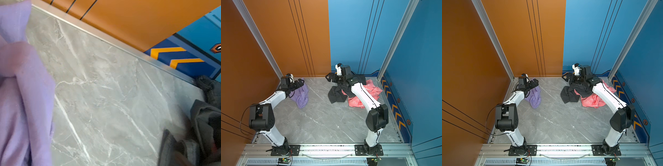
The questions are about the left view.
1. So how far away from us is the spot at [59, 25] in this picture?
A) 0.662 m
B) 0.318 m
B
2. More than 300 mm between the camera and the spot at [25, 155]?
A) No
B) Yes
A
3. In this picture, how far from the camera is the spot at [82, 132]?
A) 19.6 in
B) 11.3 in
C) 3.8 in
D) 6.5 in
B
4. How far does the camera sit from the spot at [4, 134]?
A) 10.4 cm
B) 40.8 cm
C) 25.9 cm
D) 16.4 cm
D
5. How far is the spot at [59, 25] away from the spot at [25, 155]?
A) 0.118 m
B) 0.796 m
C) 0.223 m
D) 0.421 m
C
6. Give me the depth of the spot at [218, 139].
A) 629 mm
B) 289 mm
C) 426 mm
C
